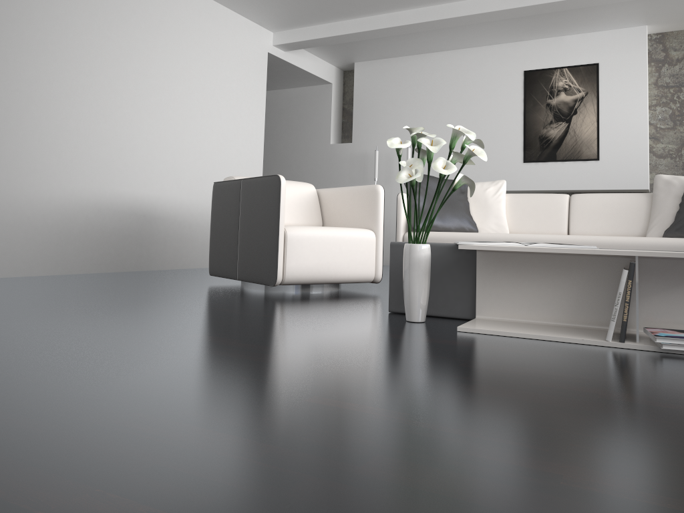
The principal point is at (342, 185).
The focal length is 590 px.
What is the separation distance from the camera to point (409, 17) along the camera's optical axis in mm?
5607

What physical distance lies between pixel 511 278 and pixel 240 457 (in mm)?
1690

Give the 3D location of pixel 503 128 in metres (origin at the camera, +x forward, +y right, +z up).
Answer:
(6.41, 1.76, 0.62)

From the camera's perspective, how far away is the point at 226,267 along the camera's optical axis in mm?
3632

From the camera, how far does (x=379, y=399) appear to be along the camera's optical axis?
4.01ft

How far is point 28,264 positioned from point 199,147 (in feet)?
6.10

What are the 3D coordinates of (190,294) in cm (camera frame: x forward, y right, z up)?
(309, -79, -57)

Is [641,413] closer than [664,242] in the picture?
Yes

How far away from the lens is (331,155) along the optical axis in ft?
24.4

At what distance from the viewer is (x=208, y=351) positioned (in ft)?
5.44

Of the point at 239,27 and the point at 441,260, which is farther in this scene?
the point at 239,27

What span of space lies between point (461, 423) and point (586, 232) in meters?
3.47

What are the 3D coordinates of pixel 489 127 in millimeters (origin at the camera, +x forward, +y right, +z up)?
(6488, 1625, 640)

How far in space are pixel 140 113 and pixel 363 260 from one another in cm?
237

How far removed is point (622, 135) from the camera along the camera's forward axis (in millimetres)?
5836

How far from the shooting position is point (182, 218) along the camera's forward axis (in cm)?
513

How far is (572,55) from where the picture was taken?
20.1ft

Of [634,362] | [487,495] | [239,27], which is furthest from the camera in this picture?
[239,27]

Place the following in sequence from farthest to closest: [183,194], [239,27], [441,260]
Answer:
[239,27] > [183,194] > [441,260]

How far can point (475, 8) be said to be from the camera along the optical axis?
529 cm

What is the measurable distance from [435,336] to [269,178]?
1564 millimetres

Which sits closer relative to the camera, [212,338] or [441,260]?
[212,338]

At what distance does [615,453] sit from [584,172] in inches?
214
